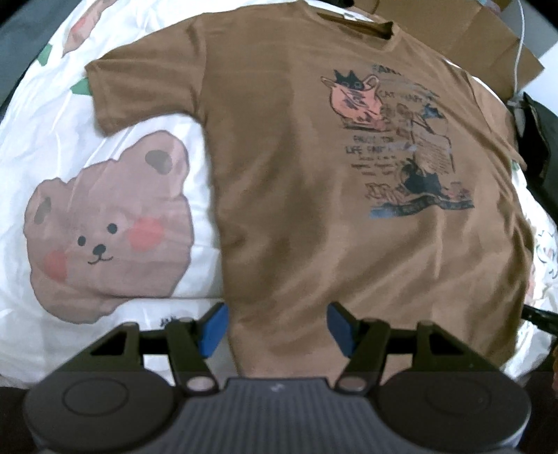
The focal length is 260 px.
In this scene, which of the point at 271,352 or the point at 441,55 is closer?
the point at 271,352

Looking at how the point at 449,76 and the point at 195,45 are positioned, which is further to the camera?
the point at 449,76

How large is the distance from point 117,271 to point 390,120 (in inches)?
14.91

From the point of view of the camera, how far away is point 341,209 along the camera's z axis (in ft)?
0.820

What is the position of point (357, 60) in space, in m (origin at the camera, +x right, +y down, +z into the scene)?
(0.128, -0.291, 0.316)

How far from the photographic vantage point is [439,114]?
1.055 feet

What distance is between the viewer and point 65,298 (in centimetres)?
19.6

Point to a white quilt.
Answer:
[52, 147]

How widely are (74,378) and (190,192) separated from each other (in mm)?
211

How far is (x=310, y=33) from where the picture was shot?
1.015ft

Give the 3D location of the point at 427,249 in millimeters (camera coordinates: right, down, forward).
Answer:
(173, 5, 260)

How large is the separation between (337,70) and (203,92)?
19.6cm

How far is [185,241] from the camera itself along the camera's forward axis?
0.230 metres

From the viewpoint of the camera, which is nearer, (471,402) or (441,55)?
(471,402)

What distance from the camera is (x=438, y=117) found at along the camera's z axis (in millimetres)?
320

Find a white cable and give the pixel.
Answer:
[522,35]

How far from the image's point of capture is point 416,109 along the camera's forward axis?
316 mm

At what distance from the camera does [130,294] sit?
0.688ft

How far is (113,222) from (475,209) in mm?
468

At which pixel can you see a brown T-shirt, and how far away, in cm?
[296,192], 24.4 cm
